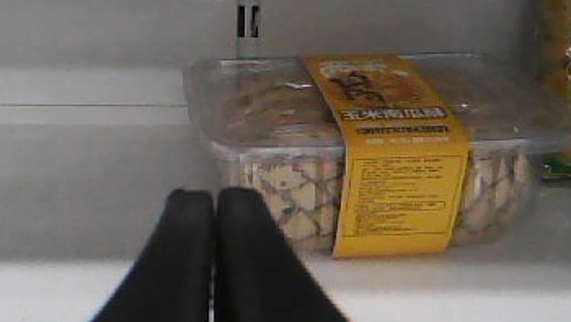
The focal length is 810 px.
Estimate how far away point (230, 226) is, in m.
0.103
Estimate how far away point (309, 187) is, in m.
0.481
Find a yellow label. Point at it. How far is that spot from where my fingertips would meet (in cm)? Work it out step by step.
Where the fingertips would meet: pixel (213, 249), depth ≈ 12.0 cm
Yellow label: pixel (407, 146), depth ≈ 46.6 cm
Forward = object depth - fingertip depth = 46.6 - 12.0 = 34.6 cm
Right of the fingertips ≈ 11.1 cm
Down from the fingertips ≈ 2.7 cm
Distance = √(forward² + right² + down²) = √(34.6² + 11.1² + 2.7²) = 36.4 cm
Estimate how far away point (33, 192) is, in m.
0.590
